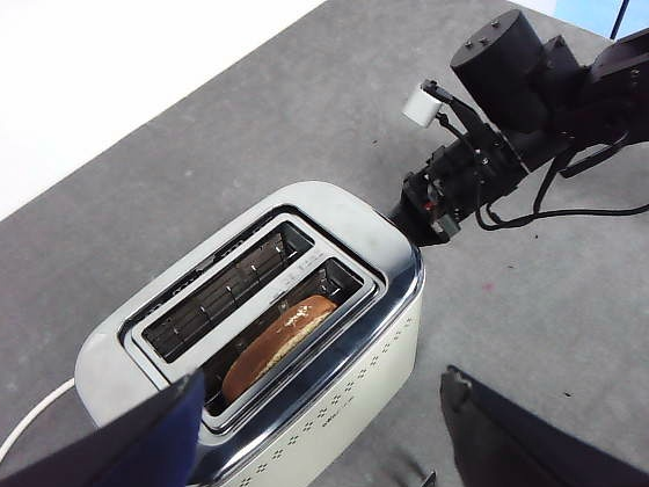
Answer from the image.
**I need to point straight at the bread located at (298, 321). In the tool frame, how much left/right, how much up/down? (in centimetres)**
1.8 centimetres left, 8.7 centimetres down

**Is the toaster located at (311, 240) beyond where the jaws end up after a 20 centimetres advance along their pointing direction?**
Yes

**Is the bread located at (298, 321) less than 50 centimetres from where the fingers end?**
Yes

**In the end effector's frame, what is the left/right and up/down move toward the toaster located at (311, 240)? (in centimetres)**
1.0 centimetres left, 4.4 centimetres down

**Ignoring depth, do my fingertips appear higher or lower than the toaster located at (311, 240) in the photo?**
Lower

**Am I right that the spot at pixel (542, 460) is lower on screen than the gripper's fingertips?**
Yes

